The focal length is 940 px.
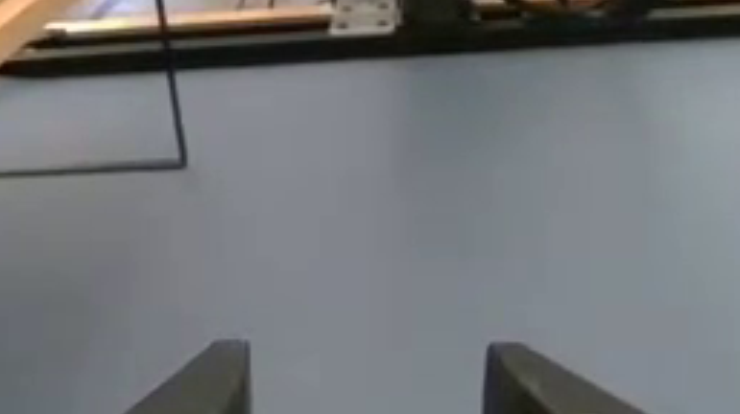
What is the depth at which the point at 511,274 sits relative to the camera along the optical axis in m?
0.44

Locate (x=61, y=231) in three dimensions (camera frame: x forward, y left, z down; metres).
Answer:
(0.502, 0.171, 0.014)

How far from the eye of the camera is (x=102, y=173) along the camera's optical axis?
1.866 feet

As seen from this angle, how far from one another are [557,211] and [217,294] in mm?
182

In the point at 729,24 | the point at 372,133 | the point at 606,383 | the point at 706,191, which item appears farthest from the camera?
the point at 729,24

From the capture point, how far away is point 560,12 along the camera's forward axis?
2.480 feet

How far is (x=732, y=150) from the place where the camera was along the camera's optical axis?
0.55m

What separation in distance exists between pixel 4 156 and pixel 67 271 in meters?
0.18

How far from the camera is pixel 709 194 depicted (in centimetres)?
49.9

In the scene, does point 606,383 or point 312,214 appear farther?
point 312,214

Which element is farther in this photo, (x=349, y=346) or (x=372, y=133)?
(x=372, y=133)

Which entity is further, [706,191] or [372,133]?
[372,133]

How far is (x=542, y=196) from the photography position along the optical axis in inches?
19.96

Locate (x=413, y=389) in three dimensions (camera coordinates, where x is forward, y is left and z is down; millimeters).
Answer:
(364, -16, 71)

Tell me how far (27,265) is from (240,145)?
0.17 meters

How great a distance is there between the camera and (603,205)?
496 mm

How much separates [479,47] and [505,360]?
0.66 meters

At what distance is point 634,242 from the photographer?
1.510 ft

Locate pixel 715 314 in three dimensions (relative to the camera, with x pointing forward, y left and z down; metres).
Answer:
(0.401, -0.142, 0.045)

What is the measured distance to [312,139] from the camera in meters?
0.60

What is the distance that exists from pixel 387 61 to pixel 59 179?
0.28 m

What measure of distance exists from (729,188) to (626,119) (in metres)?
0.11

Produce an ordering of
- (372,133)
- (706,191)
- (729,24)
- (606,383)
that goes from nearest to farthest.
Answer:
(606,383) < (706,191) < (372,133) < (729,24)
